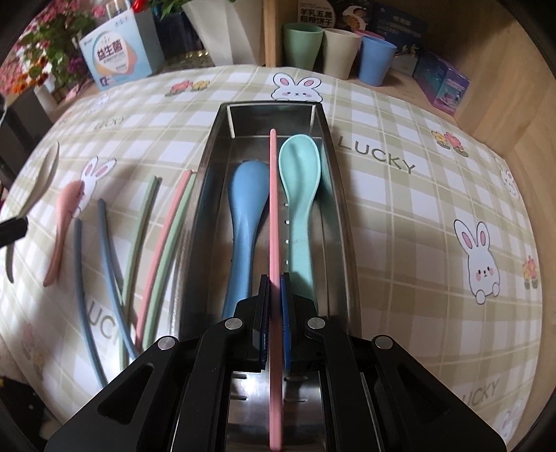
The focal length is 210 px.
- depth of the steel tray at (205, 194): 13 cm
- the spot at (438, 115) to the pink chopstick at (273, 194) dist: 44 cm
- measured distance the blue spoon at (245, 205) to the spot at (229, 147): 8 cm
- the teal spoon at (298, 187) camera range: 16 cm
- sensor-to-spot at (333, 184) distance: 13 cm
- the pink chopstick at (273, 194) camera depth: 15 cm
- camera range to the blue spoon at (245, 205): 15 cm
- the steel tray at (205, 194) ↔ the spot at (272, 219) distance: 5 cm
